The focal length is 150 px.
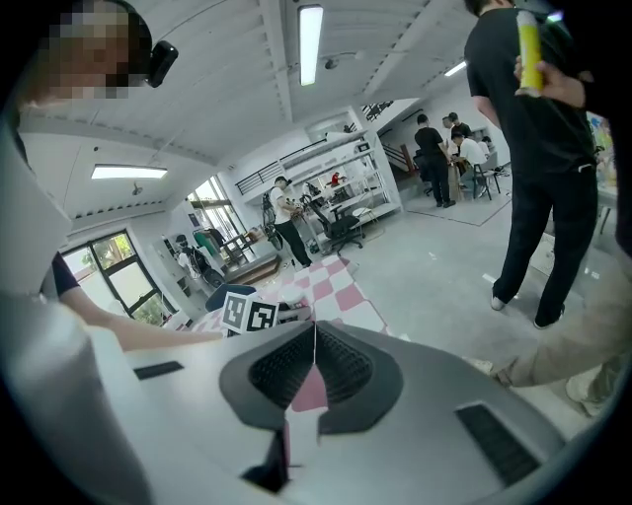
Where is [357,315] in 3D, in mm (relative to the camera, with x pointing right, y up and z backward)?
(91, -147, -307)

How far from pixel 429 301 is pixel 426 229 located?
54.06 inches

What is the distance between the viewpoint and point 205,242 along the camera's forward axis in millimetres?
3761

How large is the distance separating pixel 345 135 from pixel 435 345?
11.205 feet

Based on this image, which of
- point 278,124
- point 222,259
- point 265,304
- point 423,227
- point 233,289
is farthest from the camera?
point 222,259

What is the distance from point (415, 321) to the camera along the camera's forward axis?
3.210 feet

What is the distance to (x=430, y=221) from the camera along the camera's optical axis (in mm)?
2078

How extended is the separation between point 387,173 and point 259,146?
9.468 ft

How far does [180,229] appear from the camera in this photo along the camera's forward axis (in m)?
3.248

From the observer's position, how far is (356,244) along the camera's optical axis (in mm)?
2552

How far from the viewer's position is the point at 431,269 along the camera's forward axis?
4.275ft

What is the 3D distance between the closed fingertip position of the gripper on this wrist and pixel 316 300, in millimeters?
329

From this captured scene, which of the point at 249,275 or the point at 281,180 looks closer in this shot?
the point at 281,180

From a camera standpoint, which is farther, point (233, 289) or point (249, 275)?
point (249, 275)

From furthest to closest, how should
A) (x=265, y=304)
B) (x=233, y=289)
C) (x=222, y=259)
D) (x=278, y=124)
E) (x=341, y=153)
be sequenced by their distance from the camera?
(x=341, y=153), (x=222, y=259), (x=278, y=124), (x=233, y=289), (x=265, y=304)

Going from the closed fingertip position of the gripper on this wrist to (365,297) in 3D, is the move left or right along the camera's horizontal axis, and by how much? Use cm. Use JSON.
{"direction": "right", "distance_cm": 12.7}

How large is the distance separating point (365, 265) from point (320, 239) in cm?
133.4

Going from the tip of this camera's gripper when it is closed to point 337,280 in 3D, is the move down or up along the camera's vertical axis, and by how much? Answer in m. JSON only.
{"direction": "down", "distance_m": 0.048}

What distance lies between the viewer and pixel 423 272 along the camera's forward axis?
133.8 centimetres

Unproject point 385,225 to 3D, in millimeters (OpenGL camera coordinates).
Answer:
(1358, 459, -2766)

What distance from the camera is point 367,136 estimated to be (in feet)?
8.943

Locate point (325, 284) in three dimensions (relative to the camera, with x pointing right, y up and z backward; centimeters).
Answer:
(2.8, -11.7, -47.5)

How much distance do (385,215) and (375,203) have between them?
0.462m

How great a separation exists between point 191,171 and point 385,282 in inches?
160.90

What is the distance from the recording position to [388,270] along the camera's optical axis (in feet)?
5.386

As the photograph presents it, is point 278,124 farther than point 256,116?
Yes

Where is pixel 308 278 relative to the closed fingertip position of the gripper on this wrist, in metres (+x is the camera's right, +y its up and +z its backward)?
(-0.024, -0.062, -0.456)
